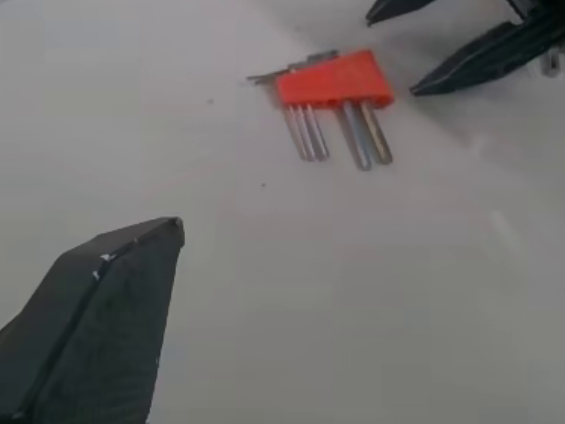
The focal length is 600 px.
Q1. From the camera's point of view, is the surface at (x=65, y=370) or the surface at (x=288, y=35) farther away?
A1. The surface at (x=288, y=35)

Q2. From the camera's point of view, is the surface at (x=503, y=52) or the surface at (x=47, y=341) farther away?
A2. The surface at (x=503, y=52)

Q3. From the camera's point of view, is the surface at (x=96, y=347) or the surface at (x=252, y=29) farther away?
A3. The surface at (x=252, y=29)

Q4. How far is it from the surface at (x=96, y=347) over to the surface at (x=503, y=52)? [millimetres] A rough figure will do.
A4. About 227 millimeters

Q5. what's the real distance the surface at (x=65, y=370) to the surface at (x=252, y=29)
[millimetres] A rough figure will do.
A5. About 242 millimeters

